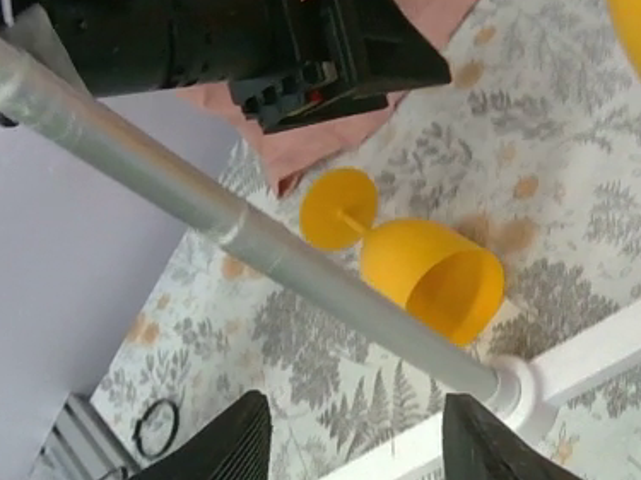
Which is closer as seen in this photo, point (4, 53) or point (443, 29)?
point (4, 53)

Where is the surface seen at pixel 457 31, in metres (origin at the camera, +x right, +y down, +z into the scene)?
(0.125, -0.188, 0.685)

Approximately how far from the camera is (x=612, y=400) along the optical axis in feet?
1.425

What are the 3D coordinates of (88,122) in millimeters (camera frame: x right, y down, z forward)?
(-83, -42, 275)

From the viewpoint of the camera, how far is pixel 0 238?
780 millimetres

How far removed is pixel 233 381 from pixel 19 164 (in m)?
0.315

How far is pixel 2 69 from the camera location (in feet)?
0.841

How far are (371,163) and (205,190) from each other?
1.286 ft

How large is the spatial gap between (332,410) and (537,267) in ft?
0.653

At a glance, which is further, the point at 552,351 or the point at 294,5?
the point at 552,351

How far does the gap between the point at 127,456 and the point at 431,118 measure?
17.73 inches

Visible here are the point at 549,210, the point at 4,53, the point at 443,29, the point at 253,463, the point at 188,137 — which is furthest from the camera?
the point at 188,137

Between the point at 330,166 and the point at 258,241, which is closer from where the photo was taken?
the point at 258,241

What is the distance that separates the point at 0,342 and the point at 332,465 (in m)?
0.439

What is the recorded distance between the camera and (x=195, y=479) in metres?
0.095

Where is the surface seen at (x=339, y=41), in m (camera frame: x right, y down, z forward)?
(0.010, -0.093, 0.361)

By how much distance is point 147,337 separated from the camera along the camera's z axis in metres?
0.816

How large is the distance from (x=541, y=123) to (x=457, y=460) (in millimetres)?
491

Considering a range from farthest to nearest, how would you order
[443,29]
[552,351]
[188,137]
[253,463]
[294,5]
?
[188,137]
[443,29]
[552,351]
[294,5]
[253,463]

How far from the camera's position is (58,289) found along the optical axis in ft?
2.730

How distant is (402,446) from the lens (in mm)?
503

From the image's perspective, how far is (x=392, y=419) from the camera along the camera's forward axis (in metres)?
0.542

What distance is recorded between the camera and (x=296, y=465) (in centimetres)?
58.7
